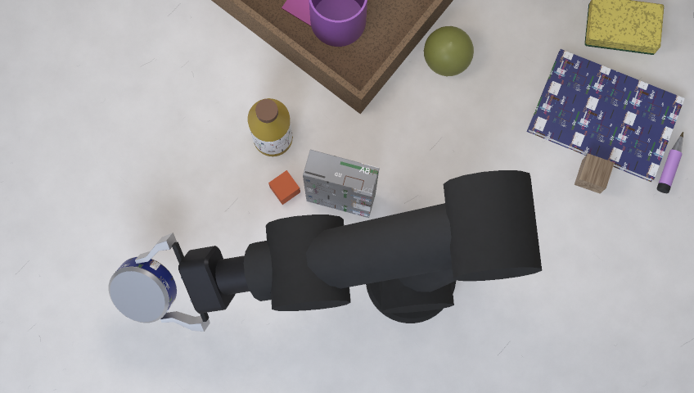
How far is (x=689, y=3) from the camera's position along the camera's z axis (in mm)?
1747

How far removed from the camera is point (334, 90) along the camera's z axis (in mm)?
1696

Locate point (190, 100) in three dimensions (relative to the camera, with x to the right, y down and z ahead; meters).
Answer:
(-0.231, -0.142, 1.713)

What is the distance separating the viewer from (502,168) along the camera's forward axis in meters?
1.695

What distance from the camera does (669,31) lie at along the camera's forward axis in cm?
173.8

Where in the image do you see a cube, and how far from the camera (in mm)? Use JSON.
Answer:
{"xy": [284, 187], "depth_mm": 1655}

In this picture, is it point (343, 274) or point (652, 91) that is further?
point (652, 91)

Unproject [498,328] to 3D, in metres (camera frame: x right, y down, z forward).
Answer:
(0.216, 0.188, 1.649)

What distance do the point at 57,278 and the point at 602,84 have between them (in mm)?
839

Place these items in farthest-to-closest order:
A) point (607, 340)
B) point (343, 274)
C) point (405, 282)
1. point (607, 340)
2. point (405, 282)
3. point (343, 274)

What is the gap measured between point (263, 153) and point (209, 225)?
5.16 inches

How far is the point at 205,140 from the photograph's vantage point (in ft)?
5.582

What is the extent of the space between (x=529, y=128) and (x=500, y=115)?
0.050 metres

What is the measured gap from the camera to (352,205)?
1.623 m

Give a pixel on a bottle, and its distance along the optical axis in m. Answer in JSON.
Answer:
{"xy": [270, 127], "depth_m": 1.578}

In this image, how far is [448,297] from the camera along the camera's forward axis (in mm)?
1529

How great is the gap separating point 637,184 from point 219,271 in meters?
0.639

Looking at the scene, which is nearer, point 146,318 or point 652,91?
point 146,318

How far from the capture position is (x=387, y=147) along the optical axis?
170.0 cm
